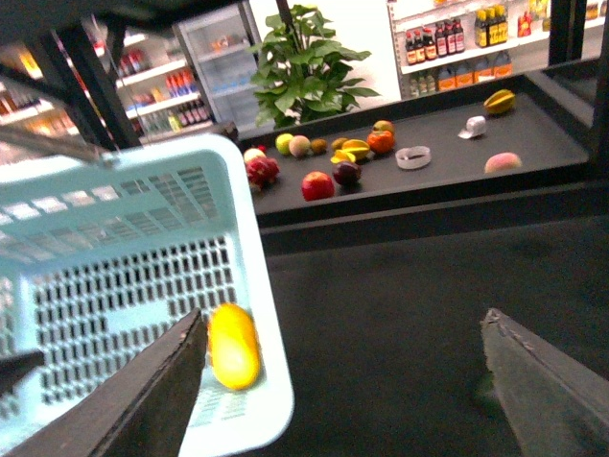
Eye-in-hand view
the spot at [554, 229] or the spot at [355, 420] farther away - The spot at [554, 229].
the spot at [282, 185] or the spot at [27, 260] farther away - The spot at [282, 185].
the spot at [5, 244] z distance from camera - 0.446 m.
